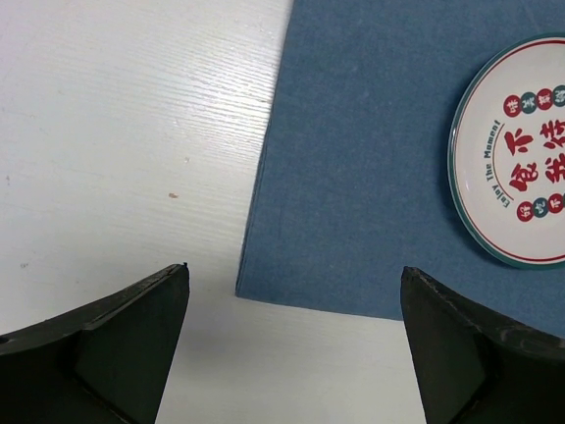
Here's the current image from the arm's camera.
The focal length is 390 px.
Q: How far to the side of the end effector does the plate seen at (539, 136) lie?
A: Right: 8.4 in.
Q: How much reach is still needed along the approach axis to get level with the plate?
A: 7.9 in.
